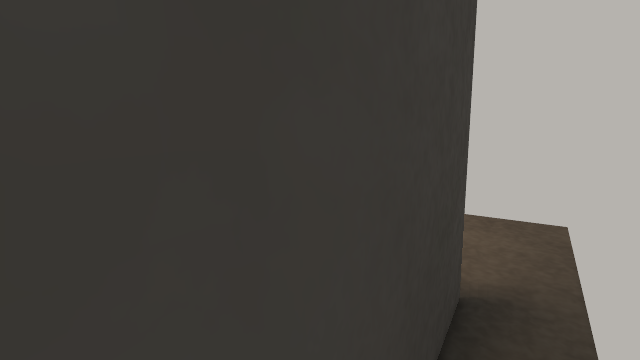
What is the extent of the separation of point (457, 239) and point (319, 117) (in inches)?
42.52

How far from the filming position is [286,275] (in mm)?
351

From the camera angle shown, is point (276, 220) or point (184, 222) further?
point (276, 220)

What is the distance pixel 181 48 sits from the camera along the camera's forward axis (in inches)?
8.88

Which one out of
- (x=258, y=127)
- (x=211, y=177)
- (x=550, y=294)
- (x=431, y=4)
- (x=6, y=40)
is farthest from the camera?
(x=550, y=294)

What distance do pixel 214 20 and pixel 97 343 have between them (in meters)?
0.220

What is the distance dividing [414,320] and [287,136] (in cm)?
67.5

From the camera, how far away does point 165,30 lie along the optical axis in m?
0.215

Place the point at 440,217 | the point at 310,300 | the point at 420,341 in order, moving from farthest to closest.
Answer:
the point at 440,217 > the point at 420,341 > the point at 310,300

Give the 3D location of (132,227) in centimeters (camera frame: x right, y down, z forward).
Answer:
(-11.4, 2.9, 20.8)

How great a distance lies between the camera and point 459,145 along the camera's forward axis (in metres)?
1.146

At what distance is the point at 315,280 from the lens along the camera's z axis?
0.402 meters

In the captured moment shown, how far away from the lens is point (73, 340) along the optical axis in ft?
0.607

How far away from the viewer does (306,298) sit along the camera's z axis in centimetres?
38.9

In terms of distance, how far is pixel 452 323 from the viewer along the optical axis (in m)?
1.313

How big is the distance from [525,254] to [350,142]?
1811mm

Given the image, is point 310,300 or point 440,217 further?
point 440,217

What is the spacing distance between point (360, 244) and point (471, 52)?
0.986 meters

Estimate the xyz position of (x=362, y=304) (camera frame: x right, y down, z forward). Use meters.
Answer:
(0.066, 0.194, 0.534)

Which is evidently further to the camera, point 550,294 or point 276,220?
point 550,294

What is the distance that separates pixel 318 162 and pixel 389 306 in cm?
39.4

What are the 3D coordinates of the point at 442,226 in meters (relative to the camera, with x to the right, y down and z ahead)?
(0.364, 0.138, 1.019)

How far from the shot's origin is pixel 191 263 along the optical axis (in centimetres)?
24.8
